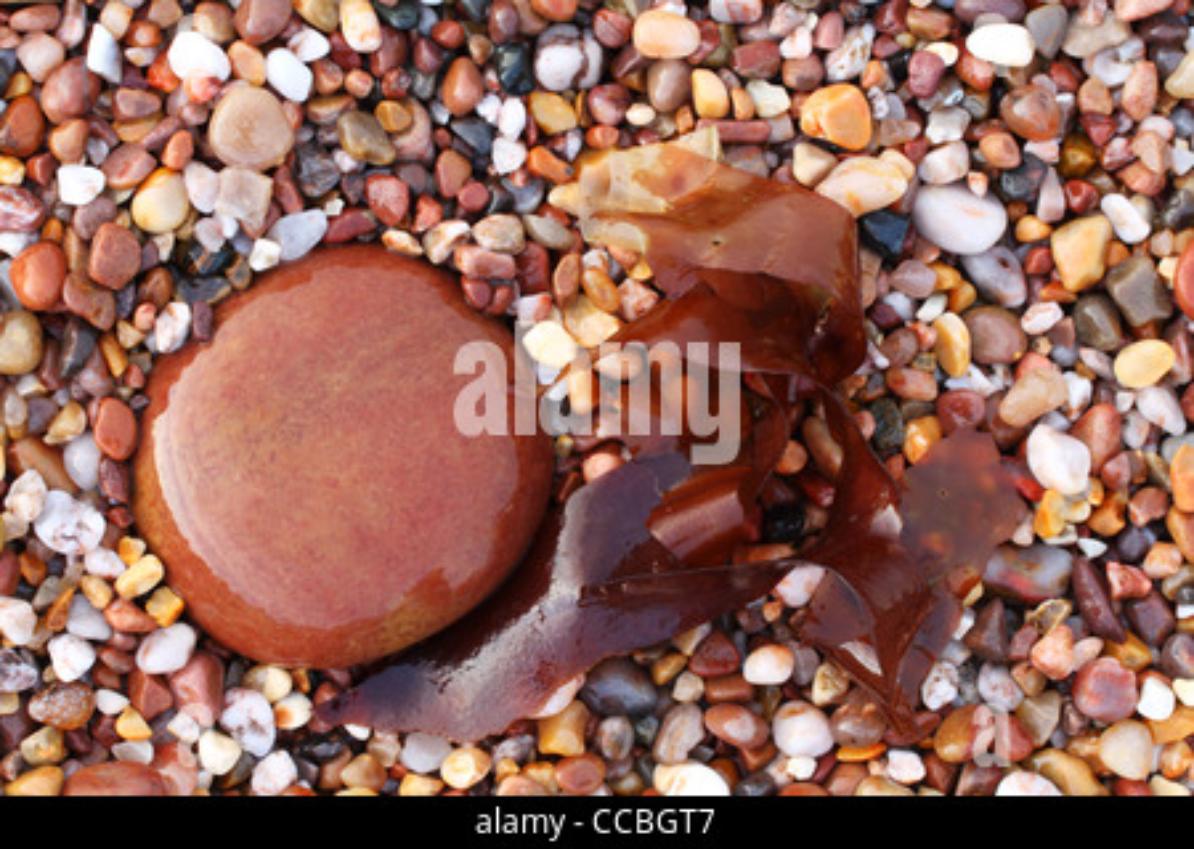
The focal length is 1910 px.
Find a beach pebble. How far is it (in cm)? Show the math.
Pixel: (959, 218)
Endpoints: (914, 205), (1004, 229)
Size in the image = sqrt((1004 - 914)**2 + (229 - 205)**2) = 93 px
Actual size ~ 2.3 cm
Depth = focal length * actual size / size in the image = 1910 * 2.3 / 93 = 47.2 cm
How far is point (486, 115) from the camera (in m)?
0.461
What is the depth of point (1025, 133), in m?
0.464
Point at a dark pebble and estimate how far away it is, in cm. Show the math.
Pixel: (1094, 600)
Endpoints: (1075, 561), (1115, 640)
Size in the image = sqrt((1115 - 1075)**2 + (640 - 561)**2) = 89 px
Actual size ~ 2.1 cm
Depth = focal length * actual size / size in the image = 1910 * 2.1 / 89 = 45.1 cm
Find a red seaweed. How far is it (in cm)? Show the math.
Pixel: (707, 513)
Endpoints: (484, 736), (855, 237)
Size in the image = sqrt((855 - 484)**2 + (736 - 237)**2) = 622 px
Actual size ~ 14.6 cm
Depth = focal length * actual size / size in the image = 1910 * 14.6 / 622 = 44.8 cm
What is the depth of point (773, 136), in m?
0.462
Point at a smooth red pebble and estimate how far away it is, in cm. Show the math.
Pixel: (335, 465)
Endpoints: (277, 661), (394, 258)
Size in the image = sqrt((394 - 277)**2 + (661 - 258)**2) = 420 px
Actual size ~ 9.8 cm
Depth = focal length * actual size / size in the image = 1910 * 9.8 / 420 = 44.6 cm
